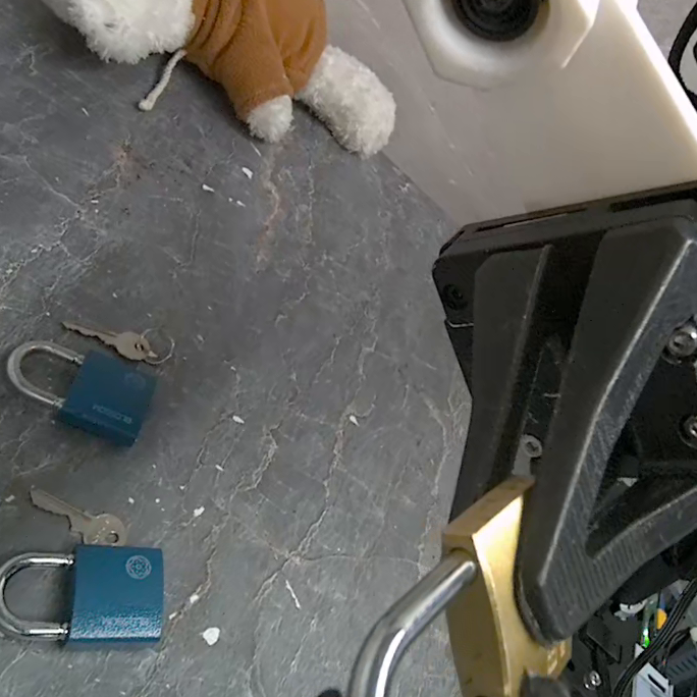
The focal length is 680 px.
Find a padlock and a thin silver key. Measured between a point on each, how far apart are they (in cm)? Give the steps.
Padlock: at (111, 390), depth ≈ 32.4 cm
Thin silver key: at (98, 527), depth ≈ 29.6 cm
Gap across the image ≈ 5.4 cm
Depth gap = 32.4 - 29.6 = 2.8 cm
Straight-line distance = sqrt(gap across the image^2 + depth gap^2) = sqrt(5.4^2 + 2.8^2) = 6.1 cm
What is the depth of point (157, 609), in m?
0.278
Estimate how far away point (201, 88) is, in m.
0.542
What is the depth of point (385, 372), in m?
0.479
